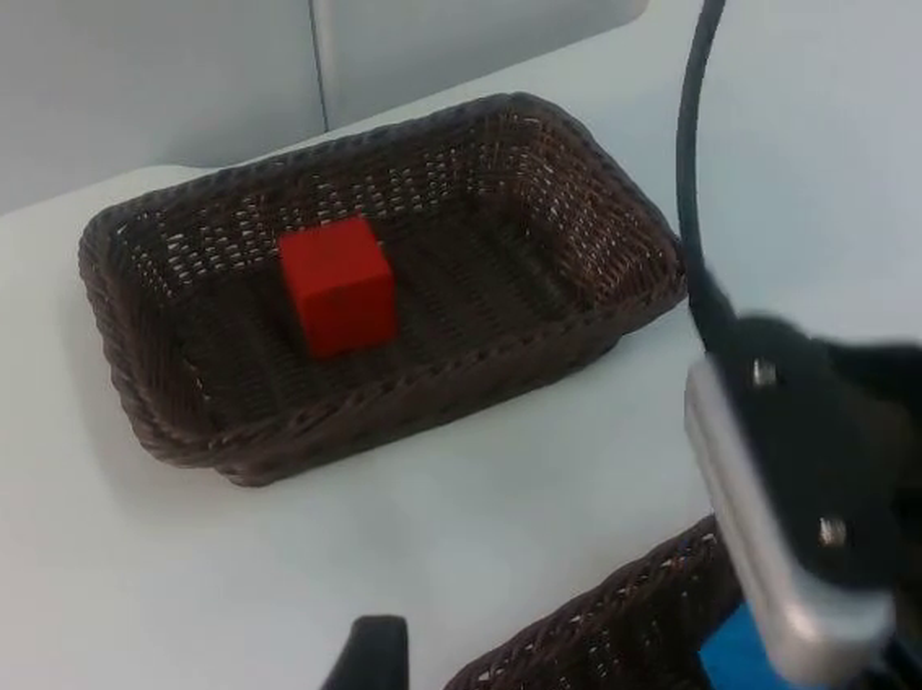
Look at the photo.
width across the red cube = 5.3 cm.
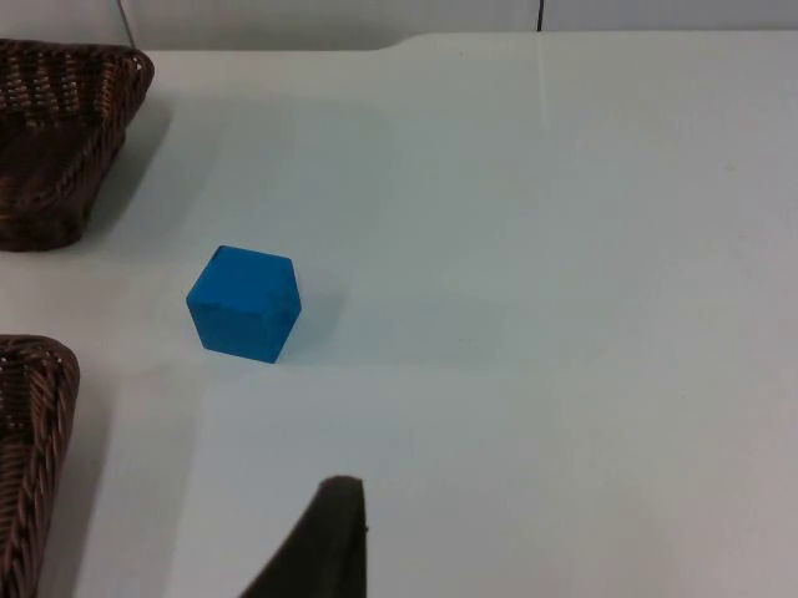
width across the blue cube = 7.3 cm.
